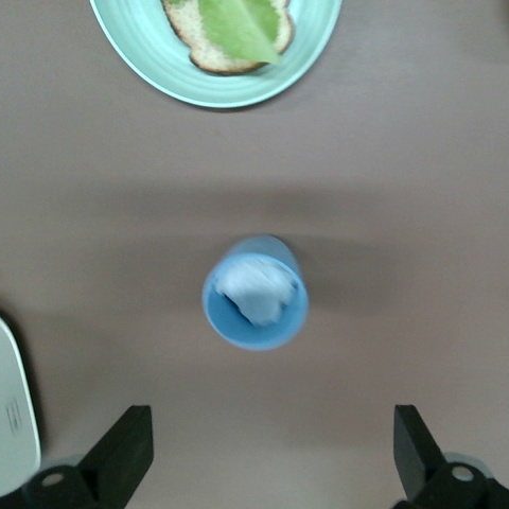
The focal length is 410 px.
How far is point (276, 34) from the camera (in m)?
0.32
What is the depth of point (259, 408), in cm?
47.6
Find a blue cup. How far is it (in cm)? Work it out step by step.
Location: (234, 328)
Edge pixels: (223, 260), (296, 333)
Span in the image = sqrt((296 - 223)^2 + (333 - 260)^2) = 103 px
Actual span: about 8.3 cm
Distance from the camera = focal length * actual span / span in the image = 410 * 8.3 / 103 = 33.0 cm
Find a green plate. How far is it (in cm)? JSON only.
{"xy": [135, 25], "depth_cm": 33.4}
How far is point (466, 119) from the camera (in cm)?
38.0
